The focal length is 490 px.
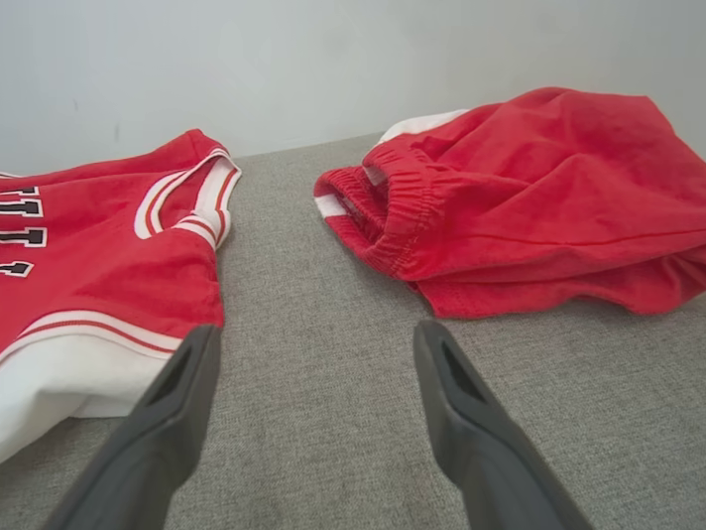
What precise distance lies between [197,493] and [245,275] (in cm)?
11.5

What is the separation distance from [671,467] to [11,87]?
23.98 inches

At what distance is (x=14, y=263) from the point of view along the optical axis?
0.863 feet

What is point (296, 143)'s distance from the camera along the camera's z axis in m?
0.576

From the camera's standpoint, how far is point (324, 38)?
521mm

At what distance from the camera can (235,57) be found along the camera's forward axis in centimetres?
51.2

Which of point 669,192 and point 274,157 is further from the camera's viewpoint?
point 274,157

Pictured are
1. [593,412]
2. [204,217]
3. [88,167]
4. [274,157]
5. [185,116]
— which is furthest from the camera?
[185,116]

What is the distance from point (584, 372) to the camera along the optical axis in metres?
0.190

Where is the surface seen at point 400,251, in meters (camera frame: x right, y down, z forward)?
(0.019, -0.005, 0.200)

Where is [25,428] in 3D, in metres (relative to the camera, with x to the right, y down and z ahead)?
(-0.109, 0.054, 0.153)

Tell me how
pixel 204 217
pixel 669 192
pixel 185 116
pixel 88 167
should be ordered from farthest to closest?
pixel 185 116, pixel 88 167, pixel 204 217, pixel 669 192

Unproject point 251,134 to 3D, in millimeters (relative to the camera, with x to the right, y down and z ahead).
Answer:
(-117, -149, 559)

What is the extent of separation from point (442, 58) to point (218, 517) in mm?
532

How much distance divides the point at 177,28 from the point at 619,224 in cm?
46.1

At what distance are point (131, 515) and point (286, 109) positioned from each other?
53.3 centimetres

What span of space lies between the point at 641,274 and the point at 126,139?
1.693 ft

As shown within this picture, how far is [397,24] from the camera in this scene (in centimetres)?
52.9

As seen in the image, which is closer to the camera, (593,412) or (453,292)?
(593,412)

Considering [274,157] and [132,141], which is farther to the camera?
[132,141]

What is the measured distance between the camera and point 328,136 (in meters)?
0.578

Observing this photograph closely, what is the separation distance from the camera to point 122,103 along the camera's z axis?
20.20 inches

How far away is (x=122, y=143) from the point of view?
534mm
